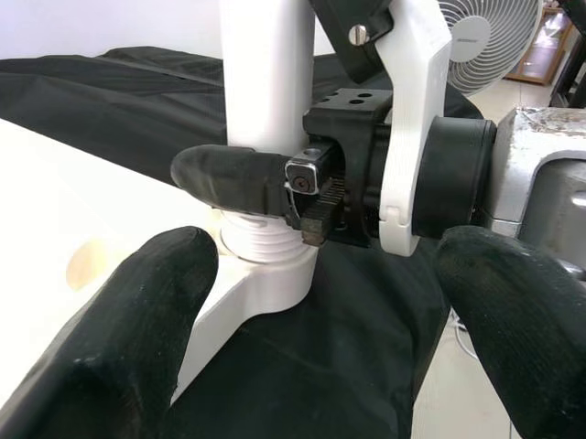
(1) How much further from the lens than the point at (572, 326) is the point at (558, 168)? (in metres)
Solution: ~0.043 metres.
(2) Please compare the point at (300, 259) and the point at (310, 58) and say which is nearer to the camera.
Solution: The point at (310, 58).
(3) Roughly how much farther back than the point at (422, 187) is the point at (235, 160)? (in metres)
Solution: ~0.031 metres.
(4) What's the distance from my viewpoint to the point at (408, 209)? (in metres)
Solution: ~0.124 metres.
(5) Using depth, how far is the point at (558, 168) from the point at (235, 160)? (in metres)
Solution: ~0.111 metres.
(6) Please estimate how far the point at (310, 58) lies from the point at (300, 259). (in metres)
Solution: ~0.108 metres.
